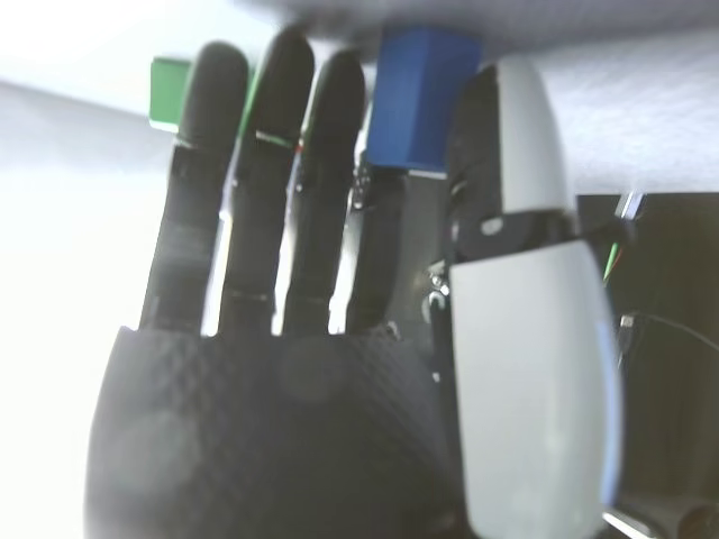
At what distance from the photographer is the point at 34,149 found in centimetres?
37.6

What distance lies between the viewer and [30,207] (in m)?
0.39

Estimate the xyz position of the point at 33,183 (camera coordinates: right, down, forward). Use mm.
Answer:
(-360, -120, 385)

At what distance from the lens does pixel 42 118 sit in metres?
0.37

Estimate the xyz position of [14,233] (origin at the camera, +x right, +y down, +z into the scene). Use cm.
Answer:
(-37.8, -6.7, 38.1)

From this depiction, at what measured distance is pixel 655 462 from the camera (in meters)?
1.03

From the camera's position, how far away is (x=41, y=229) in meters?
0.41

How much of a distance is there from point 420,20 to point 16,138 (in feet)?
1.52

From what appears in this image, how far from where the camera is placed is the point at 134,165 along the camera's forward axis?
0.48 metres

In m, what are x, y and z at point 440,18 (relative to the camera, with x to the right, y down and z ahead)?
(0.017, -0.069, 0.090)

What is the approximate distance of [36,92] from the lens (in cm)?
36.2

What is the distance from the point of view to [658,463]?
3.373 ft

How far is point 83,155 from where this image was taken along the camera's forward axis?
16.64 inches
